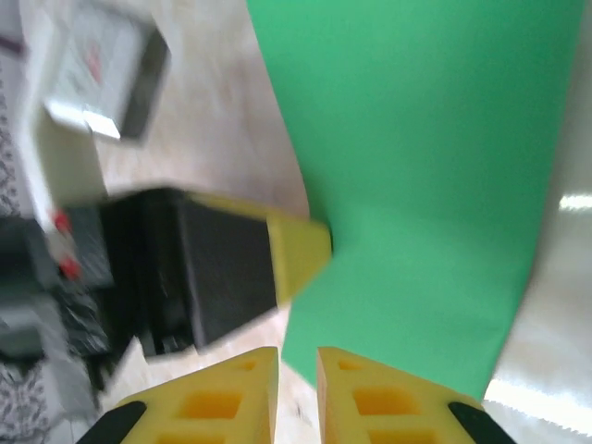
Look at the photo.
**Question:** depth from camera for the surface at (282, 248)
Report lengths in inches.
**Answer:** It's about 5.1in away.

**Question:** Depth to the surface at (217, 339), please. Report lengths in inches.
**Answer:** The depth is 5.1in.

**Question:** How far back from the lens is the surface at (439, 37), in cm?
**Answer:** Approximately 12.1cm.

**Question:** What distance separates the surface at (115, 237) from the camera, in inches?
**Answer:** Close to 4.3in.

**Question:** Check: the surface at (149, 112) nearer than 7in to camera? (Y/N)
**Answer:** Y

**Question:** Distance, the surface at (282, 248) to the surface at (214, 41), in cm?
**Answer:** roughly 14.8cm

